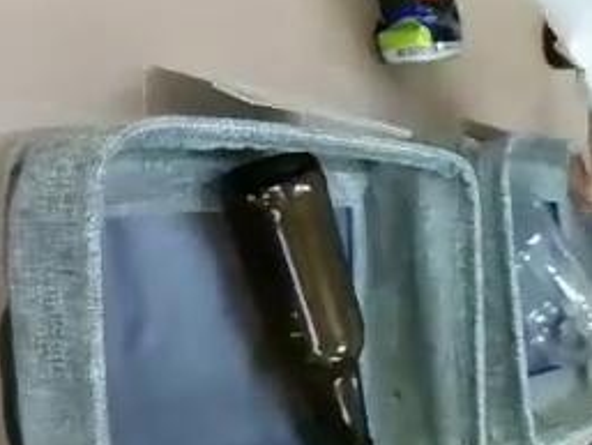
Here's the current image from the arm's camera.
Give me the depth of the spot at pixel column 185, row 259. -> about 0.431 m
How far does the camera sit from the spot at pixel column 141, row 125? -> about 0.320 m
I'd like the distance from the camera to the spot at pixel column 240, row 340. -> about 0.460 m
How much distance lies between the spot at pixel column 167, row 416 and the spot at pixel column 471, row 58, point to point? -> about 0.400 m
